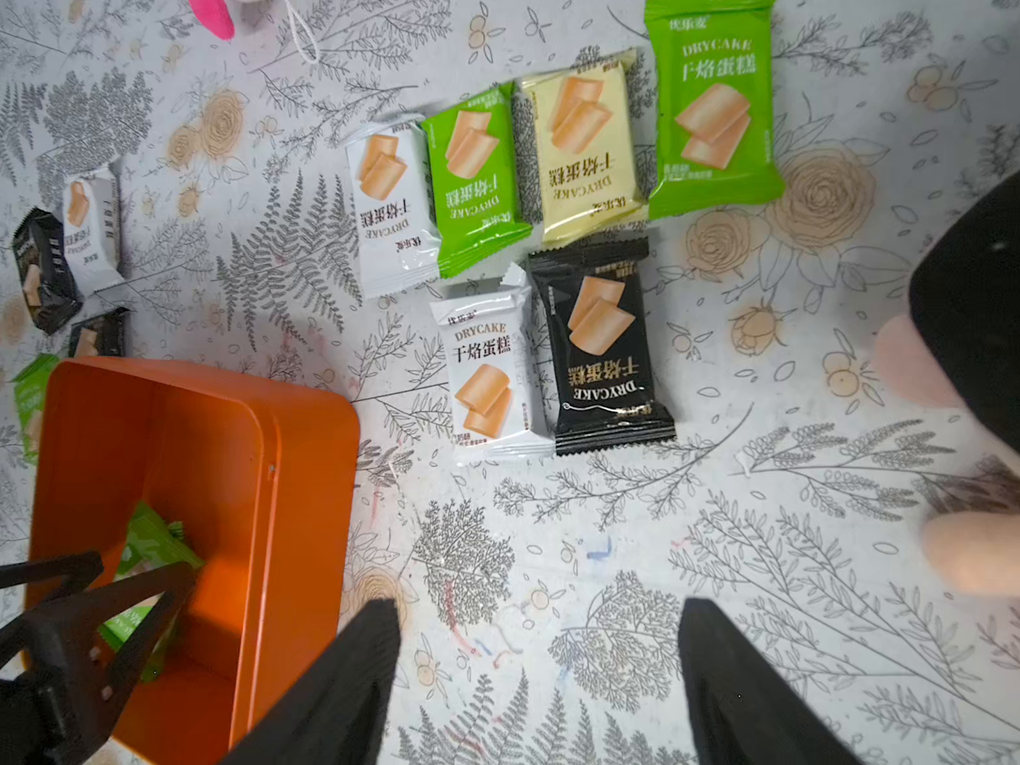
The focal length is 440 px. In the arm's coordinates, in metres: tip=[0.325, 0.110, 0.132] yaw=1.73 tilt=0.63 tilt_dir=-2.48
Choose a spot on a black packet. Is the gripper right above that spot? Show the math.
Black packet: at (612, 413)
Going straight down, the gripper lands at: (624, 509)
Error right in the picture ≈ -0.003 m
Error up in the picture ≈ 0.041 m
Picture right, in the arm's axes = (cos(yaw), sin(yaw)) = (cos(1.73), sin(1.73)) = (-0.159, 0.987)
Picture up, in the arm's axes = (-sin(yaw), cos(yaw)) = (-0.987, -0.159)
Move = error right × picture right + error up × picture up = -0.003 × (-0.159, 0.987) + 0.041 × (-0.987, -0.159) = (-0.040, -0.009) m
Goal = tip + move = (0.325, 0.110) + (-0.040, -0.009) = (0.285, 0.101) m
Distance to move = √((-0.040)² + (-0.009)²) = 0.041 m
Lined up (within 0.02 m)? 0.041 ≥ 0.02, so no
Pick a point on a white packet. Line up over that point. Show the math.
White packet: at (485, 323)
Going straight down, the gripper lands at: (624, 509)
Error right in the picture ≈ -0.063 m
Error up in the picture ≈ 0.081 m
Picture right, in the arm's axes = (cos(yaw), sin(yaw)) = (cos(1.73), sin(1.73)) = (-0.159, 0.987)
Picture up, in the arm's axes = (-sin(yaw), cos(yaw)) = (-0.987, -0.159)
Move = error right × picture right + error up × picture up = -0.063 × (-0.159, 0.987) + 0.081 × (-0.987, -0.159) = (-0.070, -0.075) m
Goal = tip + move = (0.325, 0.110) + (-0.070, -0.075) = (0.255, 0.035) m
Distance to move = √((-0.070)² + (-0.075)²) = 0.103 m
Lined up already (within 0.02 m)? 0.103 ≥ 0.02, so no
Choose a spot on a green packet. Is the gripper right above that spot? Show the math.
Green packet: at (709, 29)
Going straight down, the gripper lands at: (624, 509)
Error right in the picture ≈ 0.040 m
Error up in the picture ≈ 0.187 m
Picture right, in the arm's axes = (cos(yaw), sin(yaw)) = (cos(1.73), sin(1.73)) = (-0.159, 0.987)
Picture up, in the arm's axes = (-sin(yaw), cos(yaw)) = (-0.987, -0.159)
Move = error right × picture right + error up × picture up = 0.040 × (-0.159, 0.987) + 0.187 × (-0.987, -0.159) = (-0.191, 0.010) m
Goal = tip + move = (0.325, 0.110) + (-0.191, 0.010) = (0.134, 0.120) m
Distance to move = √((-0.191)² + 0.010²) = 0.191 m
Lined up (within 0.02 m)? 0.191 ≥ 0.02, so no
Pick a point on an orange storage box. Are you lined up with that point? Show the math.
Orange storage box: at (231, 448)
Going straight down, the gripper lands at: (624, 509)
Error right in the picture ≈ -0.255 m
Error up in the picture ≈ 0.017 m
Picture right, in the arm's axes = (cos(yaw), sin(yaw)) = (cos(1.73), sin(1.73)) = (-0.159, 0.987)
Picture up, in the arm's axes = (-sin(yaw), cos(yaw)) = (-0.987, -0.159)
Move = error right × picture right + error up × picture up = -0.255 × (-0.159, 0.987) + 0.017 × (-0.987, -0.159) = (0.024, -0.254) m
Goal = tip + move = (0.325, 0.110) + (0.024, -0.254) = (0.349, -0.144) m
Distance to move = √(0.024² + (-0.254)²) = 0.255 m
Lined up (within 0.02 m)? 0.255 ≥ 0.02, so no
